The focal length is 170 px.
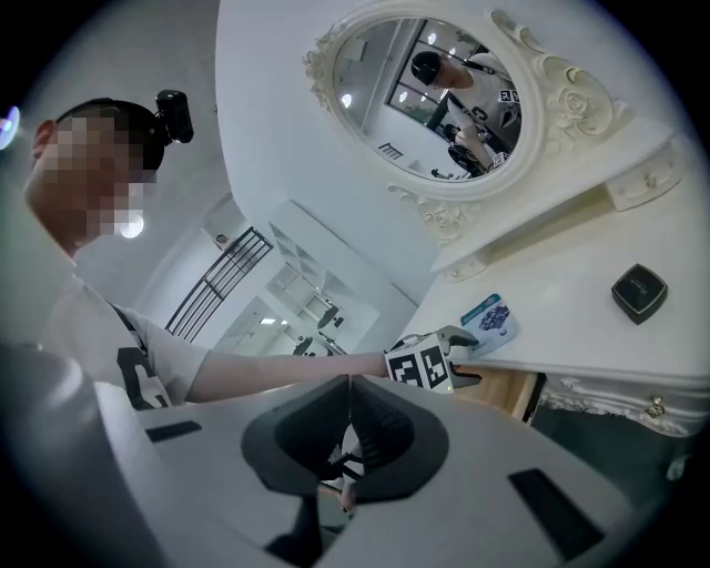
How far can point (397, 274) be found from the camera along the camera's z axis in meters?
1.123

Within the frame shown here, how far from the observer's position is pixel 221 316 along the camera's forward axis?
2.901 metres

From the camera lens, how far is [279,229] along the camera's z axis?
3.884 feet

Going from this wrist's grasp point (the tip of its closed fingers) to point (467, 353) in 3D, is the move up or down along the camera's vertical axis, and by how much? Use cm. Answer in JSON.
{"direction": "down", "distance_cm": 7.8}

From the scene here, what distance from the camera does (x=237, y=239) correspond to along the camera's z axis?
10.672 ft

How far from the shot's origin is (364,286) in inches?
47.82

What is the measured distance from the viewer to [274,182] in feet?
3.809

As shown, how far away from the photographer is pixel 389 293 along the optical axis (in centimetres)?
124.0

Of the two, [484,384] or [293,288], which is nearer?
[484,384]

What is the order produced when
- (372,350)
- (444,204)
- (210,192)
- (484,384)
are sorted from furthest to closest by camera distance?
(210,192) > (372,350) > (444,204) > (484,384)

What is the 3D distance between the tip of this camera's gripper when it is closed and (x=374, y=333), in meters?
1.109

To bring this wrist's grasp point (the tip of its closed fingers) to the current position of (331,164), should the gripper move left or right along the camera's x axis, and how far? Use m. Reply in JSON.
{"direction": "left", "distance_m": 0.088}

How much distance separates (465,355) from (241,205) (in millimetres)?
3446

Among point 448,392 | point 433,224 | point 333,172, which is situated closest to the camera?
point 448,392

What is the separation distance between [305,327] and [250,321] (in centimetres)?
161.4

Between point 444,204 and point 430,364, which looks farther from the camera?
point 444,204

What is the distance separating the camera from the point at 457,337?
28.4 cm

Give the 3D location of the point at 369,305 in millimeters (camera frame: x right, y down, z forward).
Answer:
(135, 100, 1203)

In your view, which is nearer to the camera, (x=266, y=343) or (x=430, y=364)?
(x=430, y=364)

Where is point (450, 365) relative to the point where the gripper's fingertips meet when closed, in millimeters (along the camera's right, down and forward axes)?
(184, 78, 152)

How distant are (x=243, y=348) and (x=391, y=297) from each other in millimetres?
4469

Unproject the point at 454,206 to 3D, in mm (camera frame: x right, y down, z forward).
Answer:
(333, -275, 457)

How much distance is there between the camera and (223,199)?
3183mm

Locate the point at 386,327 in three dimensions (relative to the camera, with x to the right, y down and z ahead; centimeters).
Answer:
(25.9, 26.4, 119.7)

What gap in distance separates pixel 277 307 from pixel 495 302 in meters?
3.277

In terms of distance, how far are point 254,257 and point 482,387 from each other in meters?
4.012

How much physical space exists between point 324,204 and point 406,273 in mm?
689
